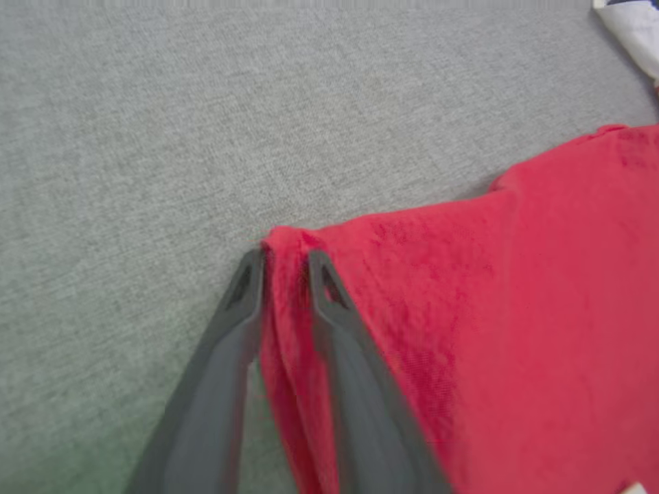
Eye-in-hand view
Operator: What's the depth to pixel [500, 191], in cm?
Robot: 13.4 centimeters
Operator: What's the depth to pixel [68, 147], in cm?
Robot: 10.2 centimeters
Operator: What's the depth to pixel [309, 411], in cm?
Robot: 9.3 centimeters
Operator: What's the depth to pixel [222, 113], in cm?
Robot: 12.1 centimeters
